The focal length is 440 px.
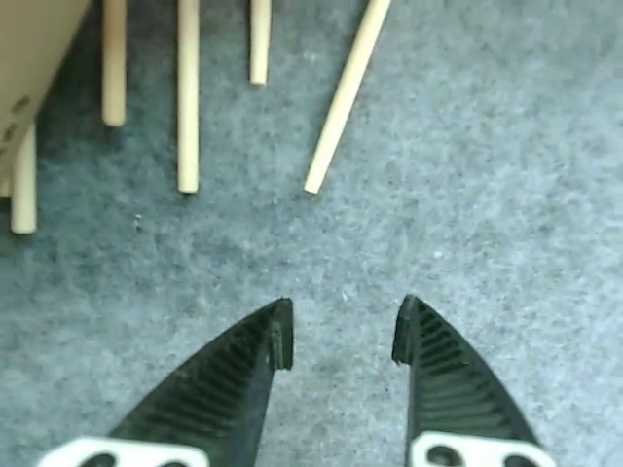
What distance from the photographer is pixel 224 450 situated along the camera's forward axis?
0.079 meters

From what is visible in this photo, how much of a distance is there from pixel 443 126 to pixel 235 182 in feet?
0.231

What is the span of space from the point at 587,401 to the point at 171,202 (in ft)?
0.515

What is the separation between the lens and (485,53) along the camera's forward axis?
14.1 cm

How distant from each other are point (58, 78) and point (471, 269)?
5.79 inches

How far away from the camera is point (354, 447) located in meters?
0.154

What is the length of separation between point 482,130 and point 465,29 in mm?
32

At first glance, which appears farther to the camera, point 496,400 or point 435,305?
point 435,305

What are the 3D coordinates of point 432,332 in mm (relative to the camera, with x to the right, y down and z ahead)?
(28, 25, 113)

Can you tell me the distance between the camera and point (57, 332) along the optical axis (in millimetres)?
148

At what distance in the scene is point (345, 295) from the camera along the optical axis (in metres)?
0.149

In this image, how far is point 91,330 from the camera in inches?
5.84

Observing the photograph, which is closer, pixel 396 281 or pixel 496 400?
pixel 496 400

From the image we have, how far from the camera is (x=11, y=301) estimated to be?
0.481ft

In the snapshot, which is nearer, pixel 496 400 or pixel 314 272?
pixel 496 400

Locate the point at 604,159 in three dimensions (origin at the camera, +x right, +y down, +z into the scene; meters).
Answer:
(0.092, -0.025, 0.145)

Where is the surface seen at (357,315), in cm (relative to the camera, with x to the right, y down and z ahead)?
(1.1, 2.8, 15.0)

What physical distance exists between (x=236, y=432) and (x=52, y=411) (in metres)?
0.104

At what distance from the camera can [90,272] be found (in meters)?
0.146

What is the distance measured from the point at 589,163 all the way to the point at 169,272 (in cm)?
14.3

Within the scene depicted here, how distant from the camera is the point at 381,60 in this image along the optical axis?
141 mm
